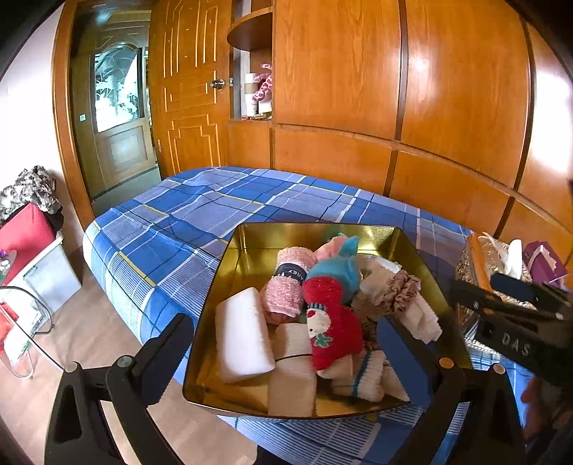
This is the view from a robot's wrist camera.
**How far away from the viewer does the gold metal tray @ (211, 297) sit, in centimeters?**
23.5 centimetres

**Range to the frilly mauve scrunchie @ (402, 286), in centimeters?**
21.1 centimetres

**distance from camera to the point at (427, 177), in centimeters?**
47.8 centimetres

